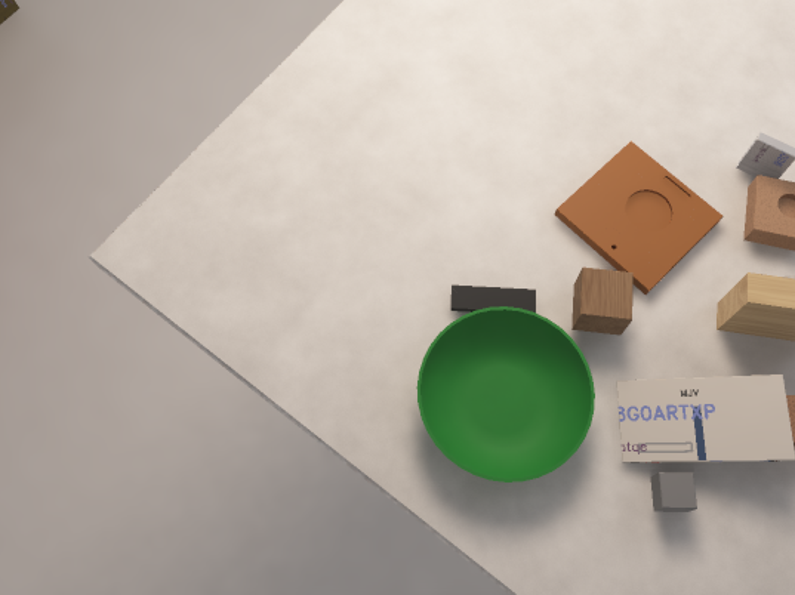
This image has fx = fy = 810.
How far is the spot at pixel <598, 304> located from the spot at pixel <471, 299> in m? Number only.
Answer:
0.120
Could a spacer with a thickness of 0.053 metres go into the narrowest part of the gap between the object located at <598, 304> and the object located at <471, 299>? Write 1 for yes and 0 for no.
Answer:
0
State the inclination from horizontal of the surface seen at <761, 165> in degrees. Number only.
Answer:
90
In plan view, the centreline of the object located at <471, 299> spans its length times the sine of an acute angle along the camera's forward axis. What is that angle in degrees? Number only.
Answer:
4
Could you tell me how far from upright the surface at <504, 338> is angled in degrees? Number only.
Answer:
55
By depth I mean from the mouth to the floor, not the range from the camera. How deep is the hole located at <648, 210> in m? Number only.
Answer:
0.004
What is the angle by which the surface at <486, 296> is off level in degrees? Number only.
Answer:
0
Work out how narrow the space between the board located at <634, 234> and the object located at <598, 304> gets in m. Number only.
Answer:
0.013
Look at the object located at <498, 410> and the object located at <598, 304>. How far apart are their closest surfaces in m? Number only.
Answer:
0.019
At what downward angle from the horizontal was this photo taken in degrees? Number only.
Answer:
70
